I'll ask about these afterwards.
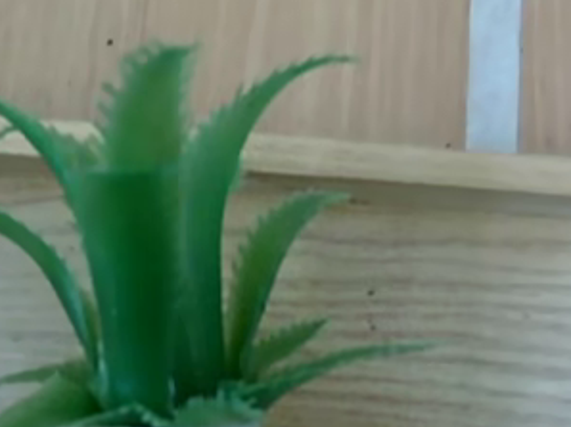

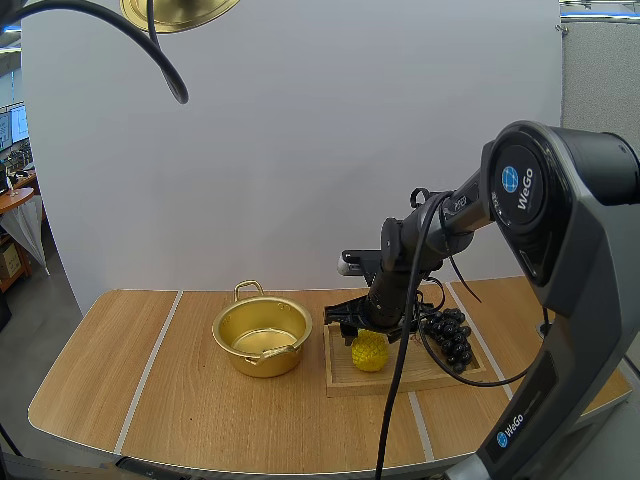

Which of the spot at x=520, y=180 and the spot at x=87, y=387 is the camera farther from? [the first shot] the spot at x=520, y=180
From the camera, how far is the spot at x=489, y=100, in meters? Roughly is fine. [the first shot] 0.18 meters
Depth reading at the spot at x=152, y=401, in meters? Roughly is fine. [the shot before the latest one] 0.11 meters
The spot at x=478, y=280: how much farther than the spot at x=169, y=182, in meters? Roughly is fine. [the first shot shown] 0.07 meters
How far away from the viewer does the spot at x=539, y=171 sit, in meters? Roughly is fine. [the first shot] 0.16 meters
